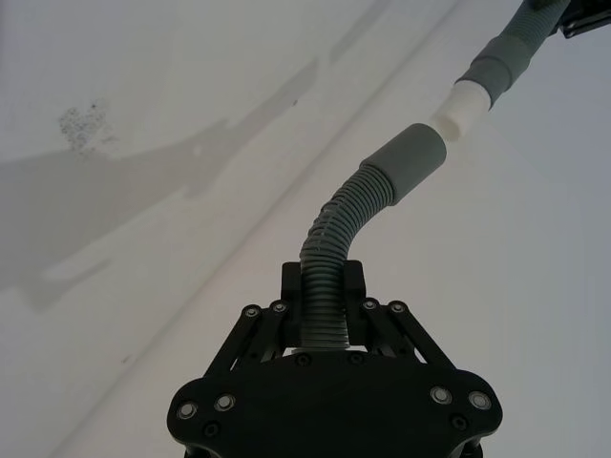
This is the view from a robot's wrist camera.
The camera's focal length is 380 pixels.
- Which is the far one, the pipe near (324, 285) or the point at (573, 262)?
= point at (573, 262)
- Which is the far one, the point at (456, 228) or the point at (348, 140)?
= point at (456, 228)
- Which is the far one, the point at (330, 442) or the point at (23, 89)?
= point at (23, 89)
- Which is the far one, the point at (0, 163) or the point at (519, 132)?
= point at (519, 132)
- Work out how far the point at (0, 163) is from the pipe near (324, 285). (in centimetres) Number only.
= 13.6
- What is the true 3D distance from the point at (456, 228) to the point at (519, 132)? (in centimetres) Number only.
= 17.2
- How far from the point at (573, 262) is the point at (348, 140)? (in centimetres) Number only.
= 34.7
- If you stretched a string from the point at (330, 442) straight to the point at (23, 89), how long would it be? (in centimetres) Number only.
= 15.1
